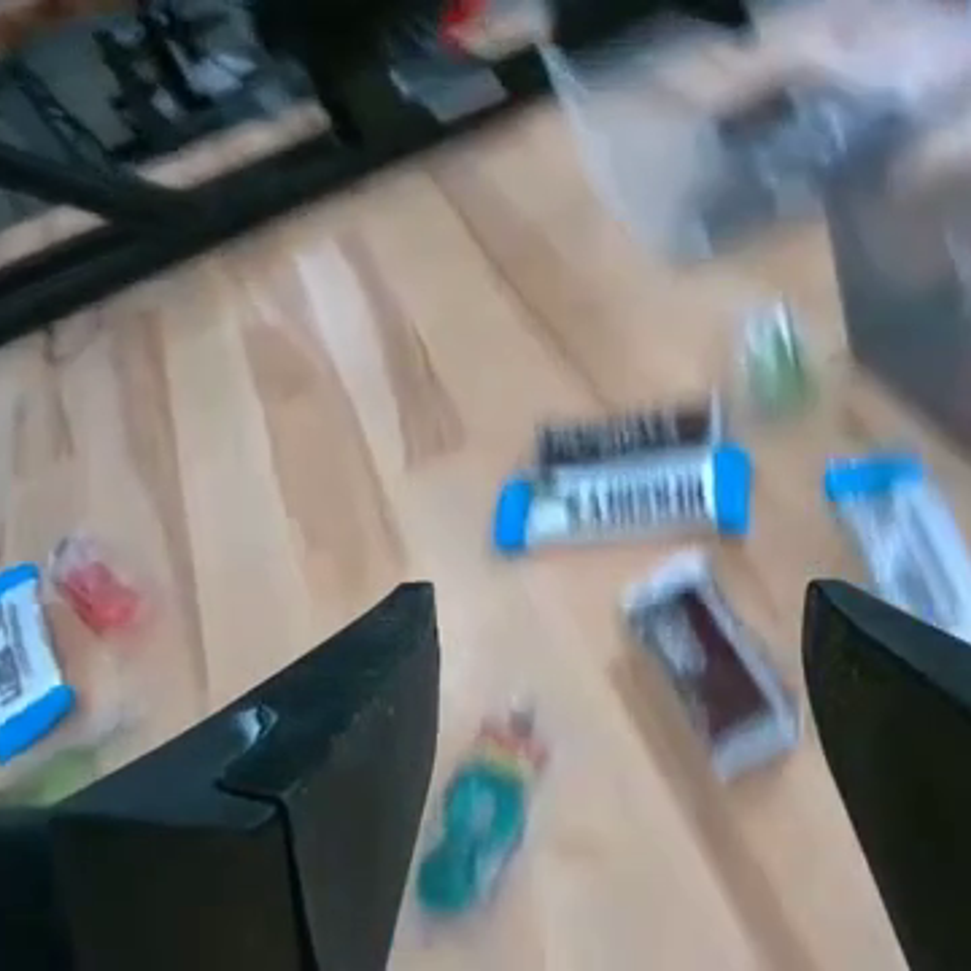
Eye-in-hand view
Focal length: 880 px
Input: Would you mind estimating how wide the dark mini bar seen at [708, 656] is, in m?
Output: roughly 0.029 m
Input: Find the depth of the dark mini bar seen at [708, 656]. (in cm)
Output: Estimated at 27.1 cm.
